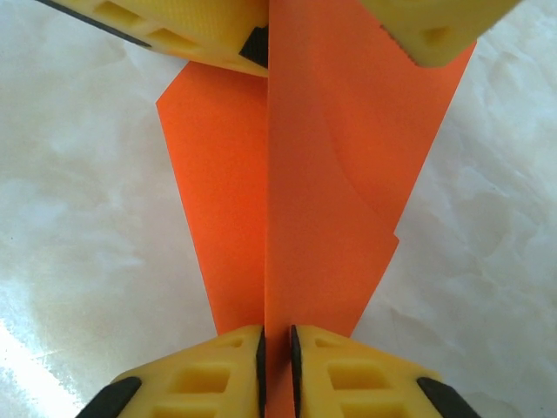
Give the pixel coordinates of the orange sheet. (331, 174)
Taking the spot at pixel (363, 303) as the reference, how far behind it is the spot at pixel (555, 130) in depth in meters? 0.029
